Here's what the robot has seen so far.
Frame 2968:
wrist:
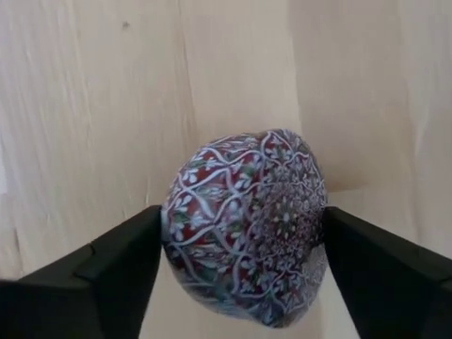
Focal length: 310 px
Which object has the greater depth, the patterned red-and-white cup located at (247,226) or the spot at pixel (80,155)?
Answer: the spot at pixel (80,155)
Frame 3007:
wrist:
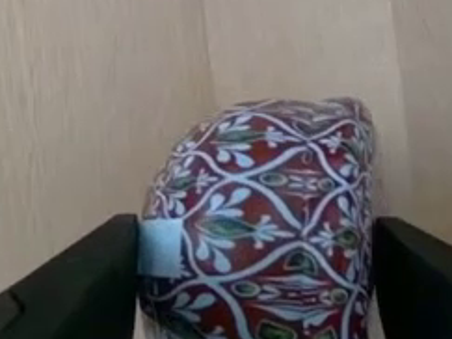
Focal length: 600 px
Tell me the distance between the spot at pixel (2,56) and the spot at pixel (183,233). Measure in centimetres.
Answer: 8.8 cm
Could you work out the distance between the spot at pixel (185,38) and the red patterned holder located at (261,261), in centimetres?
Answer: 7.8 cm
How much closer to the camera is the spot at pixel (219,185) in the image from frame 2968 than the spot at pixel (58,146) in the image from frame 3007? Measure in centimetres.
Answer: 6.9 cm
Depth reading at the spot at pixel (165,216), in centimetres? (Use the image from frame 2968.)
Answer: 9.3 cm
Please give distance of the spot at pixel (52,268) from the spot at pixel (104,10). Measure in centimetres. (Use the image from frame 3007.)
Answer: 8.9 cm
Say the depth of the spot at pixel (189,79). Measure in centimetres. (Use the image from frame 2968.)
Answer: 13.4 cm
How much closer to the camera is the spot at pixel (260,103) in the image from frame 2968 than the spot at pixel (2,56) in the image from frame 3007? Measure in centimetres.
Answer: 2.1 cm
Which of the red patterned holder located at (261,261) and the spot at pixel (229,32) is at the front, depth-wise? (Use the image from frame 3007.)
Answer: the red patterned holder located at (261,261)
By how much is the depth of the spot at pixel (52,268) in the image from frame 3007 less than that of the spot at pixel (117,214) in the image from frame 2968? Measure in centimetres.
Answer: 5.7 cm
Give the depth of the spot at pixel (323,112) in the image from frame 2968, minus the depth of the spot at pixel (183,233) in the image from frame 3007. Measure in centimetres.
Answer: 3.7 cm
